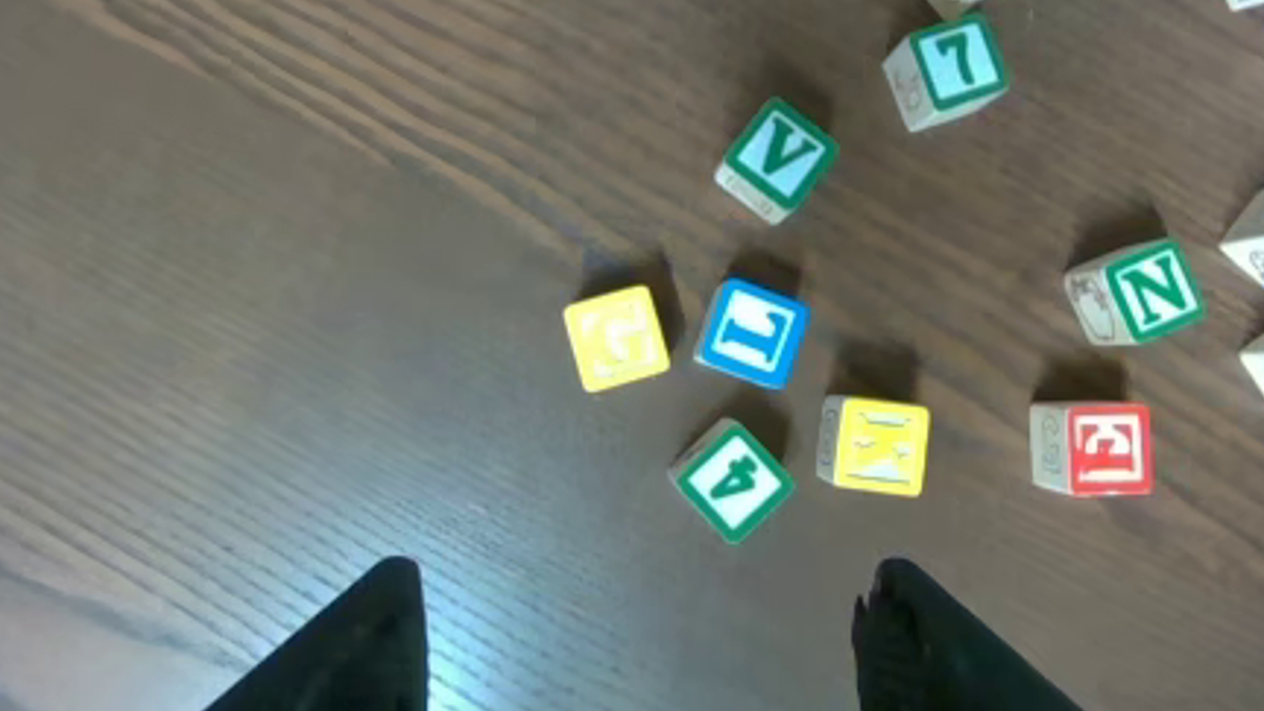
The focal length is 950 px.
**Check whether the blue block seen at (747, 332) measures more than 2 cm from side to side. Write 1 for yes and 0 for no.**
1

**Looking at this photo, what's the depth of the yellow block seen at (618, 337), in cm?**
Around 32.2 cm.

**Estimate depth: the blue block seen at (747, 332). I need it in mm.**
Around 323 mm.

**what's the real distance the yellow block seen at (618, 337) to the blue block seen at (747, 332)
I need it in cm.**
~4.4 cm

